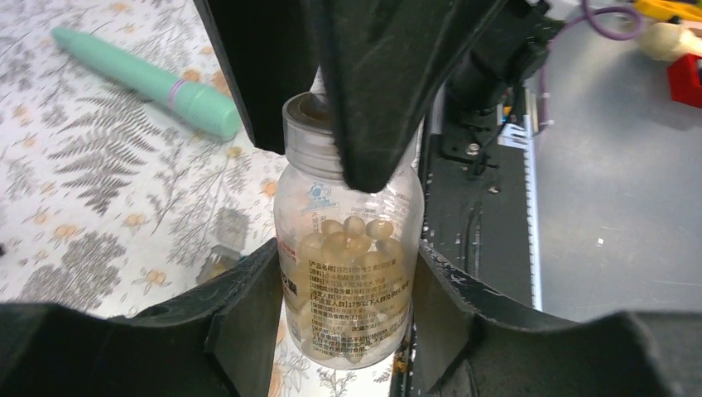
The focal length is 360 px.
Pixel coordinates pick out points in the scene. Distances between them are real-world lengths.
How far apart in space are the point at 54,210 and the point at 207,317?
36.6cm

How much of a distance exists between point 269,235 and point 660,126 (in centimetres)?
54.3

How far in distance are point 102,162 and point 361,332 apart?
0.361 metres

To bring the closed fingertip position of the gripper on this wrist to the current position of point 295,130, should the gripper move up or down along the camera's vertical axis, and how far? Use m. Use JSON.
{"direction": "up", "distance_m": 0.038}

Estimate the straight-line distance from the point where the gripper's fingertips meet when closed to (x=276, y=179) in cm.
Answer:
24.6

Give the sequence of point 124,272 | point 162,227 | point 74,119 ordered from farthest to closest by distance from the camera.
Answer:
point 74,119 > point 162,227 > point 124,272

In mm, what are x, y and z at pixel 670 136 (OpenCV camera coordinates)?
(436, -90, 482)

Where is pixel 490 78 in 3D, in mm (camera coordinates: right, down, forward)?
(152, -137, 392)

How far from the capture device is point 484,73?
0.391 metres

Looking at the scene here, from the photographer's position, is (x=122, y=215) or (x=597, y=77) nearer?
(x=122, y=215)

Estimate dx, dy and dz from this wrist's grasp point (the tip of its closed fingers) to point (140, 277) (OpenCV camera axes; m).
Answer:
(-0.190, 0.049, 0.170)

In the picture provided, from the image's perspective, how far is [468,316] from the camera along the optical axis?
74mm

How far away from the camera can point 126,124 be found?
0.379m

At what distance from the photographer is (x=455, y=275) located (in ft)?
0.338

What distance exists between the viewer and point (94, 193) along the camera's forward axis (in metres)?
0.344

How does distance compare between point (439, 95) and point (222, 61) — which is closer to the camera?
point (222, 61)

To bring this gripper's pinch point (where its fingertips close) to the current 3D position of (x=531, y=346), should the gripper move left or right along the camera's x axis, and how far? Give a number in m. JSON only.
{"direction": "right", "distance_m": 0.027}

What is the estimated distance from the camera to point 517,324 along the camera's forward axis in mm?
64

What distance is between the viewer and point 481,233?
0.382 metres

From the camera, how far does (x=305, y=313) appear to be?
0.119m

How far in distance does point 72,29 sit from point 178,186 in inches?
10.01

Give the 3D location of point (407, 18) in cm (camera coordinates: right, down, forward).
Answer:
(1.0, -3.3, 6.4)

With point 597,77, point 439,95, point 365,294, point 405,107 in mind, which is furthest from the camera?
point 597,77

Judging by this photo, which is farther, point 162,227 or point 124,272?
point 162,227

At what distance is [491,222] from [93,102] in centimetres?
45.4

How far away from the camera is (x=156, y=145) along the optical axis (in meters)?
0.374

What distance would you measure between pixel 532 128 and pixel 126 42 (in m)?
0.513
